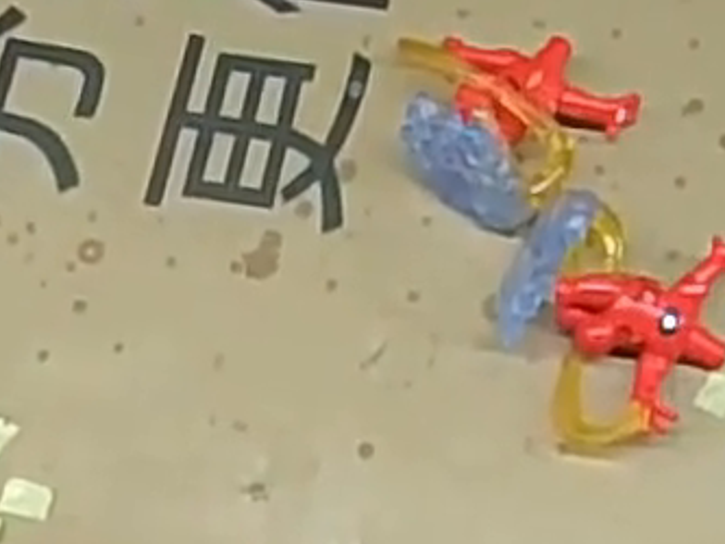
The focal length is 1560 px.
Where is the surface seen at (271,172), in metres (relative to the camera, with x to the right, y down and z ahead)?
(-0.023, -0.025, 0.387)

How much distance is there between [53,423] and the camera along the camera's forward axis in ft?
1.201

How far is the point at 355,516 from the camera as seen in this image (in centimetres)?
35.3

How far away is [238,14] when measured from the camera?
0.406 m

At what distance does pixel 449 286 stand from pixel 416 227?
0.017 meters

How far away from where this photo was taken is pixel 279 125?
0.394 metres

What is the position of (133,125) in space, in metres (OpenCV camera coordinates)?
(-0.058, -0.037, 0.396)

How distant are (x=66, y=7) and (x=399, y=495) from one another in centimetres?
15.9

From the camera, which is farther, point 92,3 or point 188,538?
point 92,3

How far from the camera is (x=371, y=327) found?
0.368m

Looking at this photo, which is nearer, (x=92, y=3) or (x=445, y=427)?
(x=445, y=427)

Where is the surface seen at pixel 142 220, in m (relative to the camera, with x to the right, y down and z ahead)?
(-0.054, -0.013, 0.384)

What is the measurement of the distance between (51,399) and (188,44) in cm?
9.9

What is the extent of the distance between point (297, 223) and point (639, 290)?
85 mm

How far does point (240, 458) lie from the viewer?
358mm

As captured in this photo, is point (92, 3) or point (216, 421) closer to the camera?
point (216, 421)

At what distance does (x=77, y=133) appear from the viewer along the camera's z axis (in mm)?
396

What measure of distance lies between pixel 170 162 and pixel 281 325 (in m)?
0.053

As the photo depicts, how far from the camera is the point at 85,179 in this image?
0.390m

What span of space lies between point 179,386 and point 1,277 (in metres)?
0.053

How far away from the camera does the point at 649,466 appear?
0.352m
